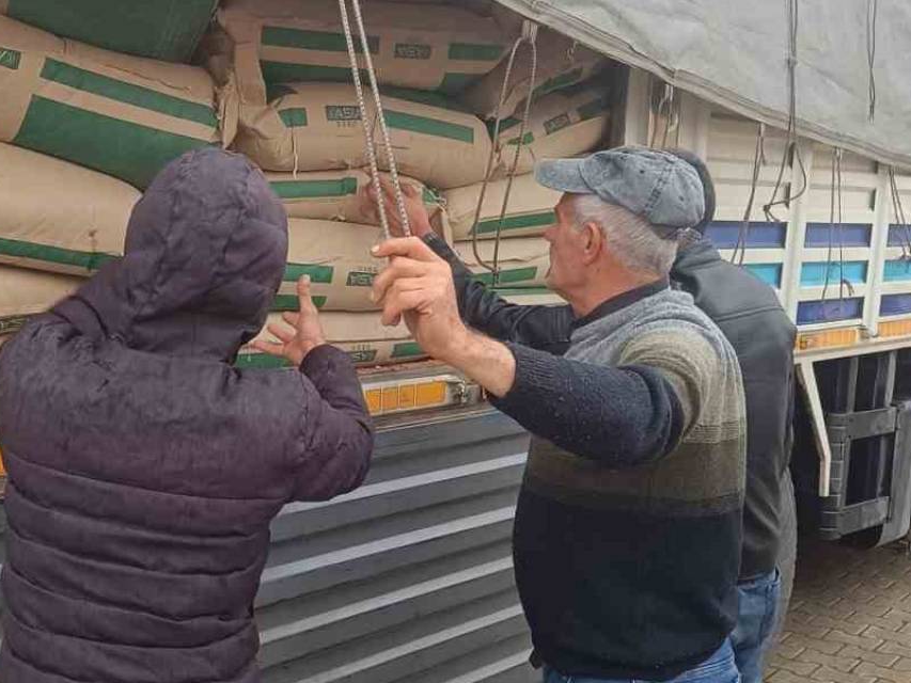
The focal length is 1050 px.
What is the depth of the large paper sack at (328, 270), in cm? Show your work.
Edges: (286, 264), (379, 264)
Physical size ≈ 22.2 cm
Apparent size = 379 - 286 = 93 px
Depth = focal length · physical size / apparent size = 1050 · 22.2 / 93 = 250.6 cm
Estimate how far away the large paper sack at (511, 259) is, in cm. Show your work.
Edges: (454, 249), (547, 245)
Physical size ≈ 25.6 cm
Apparent size = √((547 - 454)² + (249 - 245)²) = 93 px
Depth = focal length · physical size / apparent size = 1050 · 25.6 / 93 = 289.0 cm
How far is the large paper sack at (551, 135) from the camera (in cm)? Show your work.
Edges: (494, 149), (611, 109)
Physical size ≈ 34.9 cm
Apparent size = √((611 - 494)² + (149 - 109)²) = 124 px
Depth = focal length · physical size / apparent size = 1050 · 34.9 / 124 = 295.5 cm
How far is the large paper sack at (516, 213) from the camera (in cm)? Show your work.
Edges: (446, 218), (559, 196)
Physical size ≈ 30.9 cm
Apparent size = √((559 - 446)² + (218 - 196)²) = 115 px
Depth = focal length · physical size / apparent size = 1050 · 30.9 / 115 = 282.1 cm
